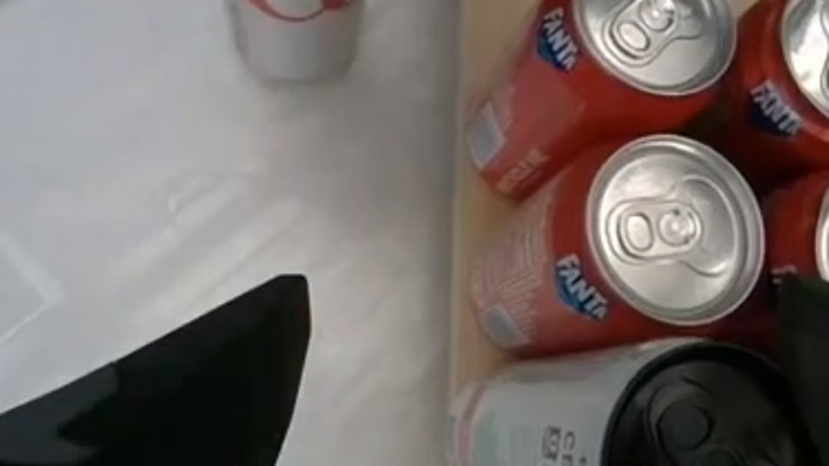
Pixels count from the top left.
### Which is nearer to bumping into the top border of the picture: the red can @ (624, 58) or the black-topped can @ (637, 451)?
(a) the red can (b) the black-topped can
a

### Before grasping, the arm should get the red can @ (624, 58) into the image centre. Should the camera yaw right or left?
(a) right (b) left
a

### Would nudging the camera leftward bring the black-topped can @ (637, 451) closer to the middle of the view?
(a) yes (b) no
b

